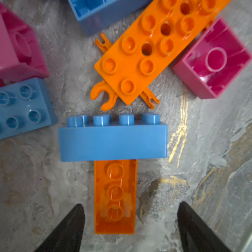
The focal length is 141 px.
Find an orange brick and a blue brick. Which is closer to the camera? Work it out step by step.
Orange brick: pixel (115, 196), depth ≈ 11.0 cm
Blue brick: pixel (112, 144), depth ≈ 8.3 cm
Comparison: 8.3 < 11.0
Answer: blue brick
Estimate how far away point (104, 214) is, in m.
0.113
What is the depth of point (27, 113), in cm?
9.9
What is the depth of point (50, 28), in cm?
10.0
